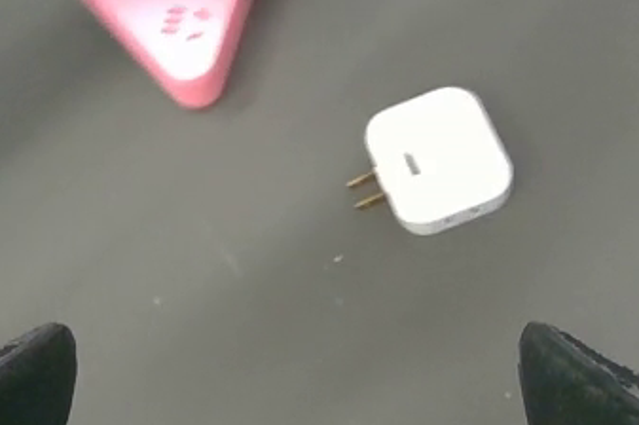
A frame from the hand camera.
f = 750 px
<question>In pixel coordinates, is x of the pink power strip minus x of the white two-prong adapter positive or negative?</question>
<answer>negative</answer>
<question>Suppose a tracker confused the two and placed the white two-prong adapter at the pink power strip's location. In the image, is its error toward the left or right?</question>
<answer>left</answer>
